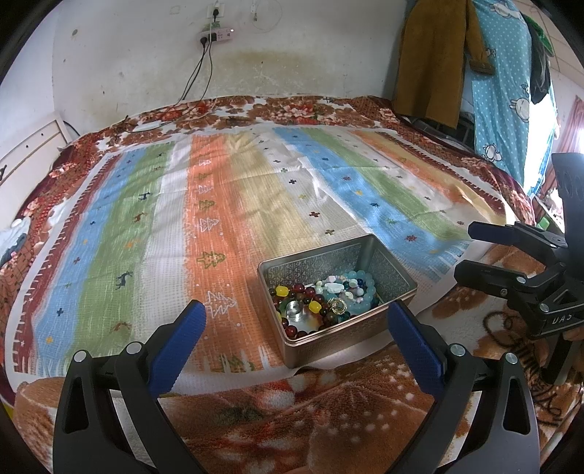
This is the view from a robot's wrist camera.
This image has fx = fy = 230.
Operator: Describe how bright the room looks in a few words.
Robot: Bright and evenly lit
Operator: From where this photo was taken, how far away is the open metal tin located at column 335, row 328? Answer in a sentence.
Robot: The z-distance from the camera to the open metal tin located at column 335, row 328 is 0.173 metres.
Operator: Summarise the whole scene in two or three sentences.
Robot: A bed is covered with a striped, leaf-patterned cloth over floral and brown bedding. An open metal container of beaded jewellery sits near the front, with black gripper parts around it. Clothes and a blue patterned cloth hang at the back right.
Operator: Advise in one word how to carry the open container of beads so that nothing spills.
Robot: Level
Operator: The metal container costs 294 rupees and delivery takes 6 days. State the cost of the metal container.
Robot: 294 rupees
Operator: How far is the bed located at column 255, row 175 from me, looking through this camera? Answer in a sentence.
Robot: From the lens, the bed located at column 255, row 175 is about 0.502 metres away.
Operator: For the striped cloth located at column 120, row 233 and the point at column 218, row 145, whose distance to the camera is larger? Answer in a sentence.
Robot: Between the point at column 218, row 145 and the striped cloth located at column 120, row 233, the one that lies farther from the camera is the point at column 218, row 145.
Operator: how much behind the brown fleece blanket located at column 292, row 412 is the point at column 244, row 335
Answer in a sentence.
Robot: How much farther the point at column 244, row 335 is than the brown fleece blanket located at column 292, row 412 from the camera: 0.117 metres.
